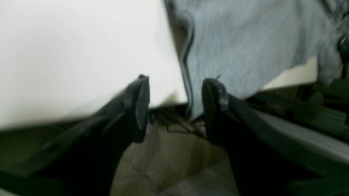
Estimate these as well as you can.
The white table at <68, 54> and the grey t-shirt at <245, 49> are 193 millimeters apart.
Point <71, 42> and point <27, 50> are 24 millimeters apart.
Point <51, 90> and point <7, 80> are 22 millimeters apart.
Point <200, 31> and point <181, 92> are 65 millimeters apart.
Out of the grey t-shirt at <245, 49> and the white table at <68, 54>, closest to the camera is the white table.
